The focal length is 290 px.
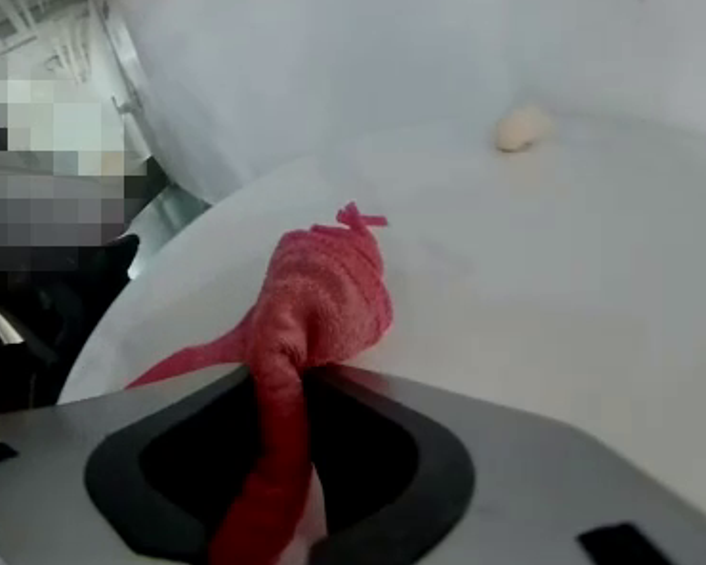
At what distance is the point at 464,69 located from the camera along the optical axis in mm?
366

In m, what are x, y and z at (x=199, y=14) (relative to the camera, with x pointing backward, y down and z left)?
(-0.596, -0.886, 0.482)

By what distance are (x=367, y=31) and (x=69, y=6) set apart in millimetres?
3810

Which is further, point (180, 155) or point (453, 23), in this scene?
point (180, 155)

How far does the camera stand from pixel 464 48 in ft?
1.119

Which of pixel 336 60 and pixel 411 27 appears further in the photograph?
pixel 336 60

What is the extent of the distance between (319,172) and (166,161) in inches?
114.31

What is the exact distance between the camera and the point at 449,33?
0.335 m

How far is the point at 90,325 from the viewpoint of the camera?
585 millimetres

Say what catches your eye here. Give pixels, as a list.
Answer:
- red cloth (325, 296)

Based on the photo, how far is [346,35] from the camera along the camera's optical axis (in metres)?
0.428

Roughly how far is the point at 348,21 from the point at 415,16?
0.144 m

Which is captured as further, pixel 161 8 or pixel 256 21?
pixel 161 8

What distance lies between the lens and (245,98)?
0.769m

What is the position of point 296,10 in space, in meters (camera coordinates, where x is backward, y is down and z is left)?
(-0.435, -0.578, 0.094)

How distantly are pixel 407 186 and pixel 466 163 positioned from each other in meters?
0.062

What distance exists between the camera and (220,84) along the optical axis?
803 mm

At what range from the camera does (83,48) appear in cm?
202.6
